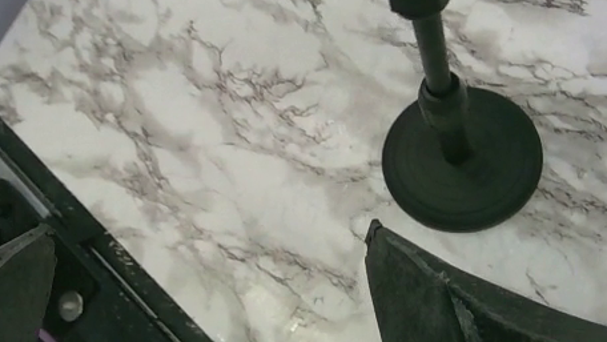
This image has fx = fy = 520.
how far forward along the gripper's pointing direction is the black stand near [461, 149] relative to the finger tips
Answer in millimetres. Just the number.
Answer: 157
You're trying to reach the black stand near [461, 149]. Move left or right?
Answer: right
